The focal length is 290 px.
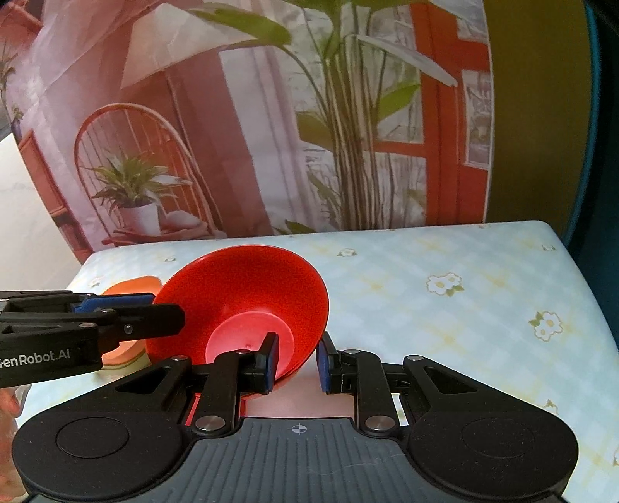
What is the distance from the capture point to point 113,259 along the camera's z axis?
55.0 cm

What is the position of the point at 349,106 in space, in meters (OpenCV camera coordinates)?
(0.074, -0.232, 0.356)

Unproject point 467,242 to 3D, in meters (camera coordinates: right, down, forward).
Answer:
(0.242, -0.041, 0.357)

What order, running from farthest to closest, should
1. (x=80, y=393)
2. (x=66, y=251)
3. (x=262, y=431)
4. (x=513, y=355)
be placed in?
(x=66, y=251) → (x=80, y=393) → (x=513, y=355) → (x=262, y=431)

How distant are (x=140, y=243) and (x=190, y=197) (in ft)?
0.785

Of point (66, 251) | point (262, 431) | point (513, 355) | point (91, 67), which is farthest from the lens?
point (66, 251)

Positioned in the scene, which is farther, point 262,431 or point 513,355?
point 513,355

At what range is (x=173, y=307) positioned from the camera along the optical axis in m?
0.155

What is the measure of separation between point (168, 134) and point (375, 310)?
18.16 inches

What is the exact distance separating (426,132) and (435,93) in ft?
0.200

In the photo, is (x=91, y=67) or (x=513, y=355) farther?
(x=91, y=67)

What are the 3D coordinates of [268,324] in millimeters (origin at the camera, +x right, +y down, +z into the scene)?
(-18, 35, 185)

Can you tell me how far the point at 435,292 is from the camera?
30.5 cm

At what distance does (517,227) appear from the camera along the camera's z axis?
352 millimetres

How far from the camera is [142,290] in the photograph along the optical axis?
0.367 metres

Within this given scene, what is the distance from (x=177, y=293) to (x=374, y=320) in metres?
0.204

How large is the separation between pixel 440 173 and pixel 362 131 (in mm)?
134

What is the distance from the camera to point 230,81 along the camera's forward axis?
36.7 cm

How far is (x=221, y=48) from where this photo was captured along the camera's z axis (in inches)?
12.93

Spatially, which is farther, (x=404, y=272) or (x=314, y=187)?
(x=314, y=187)

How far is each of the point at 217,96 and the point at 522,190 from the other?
52.1 centimetres

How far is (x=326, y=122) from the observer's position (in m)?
0.384

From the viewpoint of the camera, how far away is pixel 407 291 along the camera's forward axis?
318 millimetres
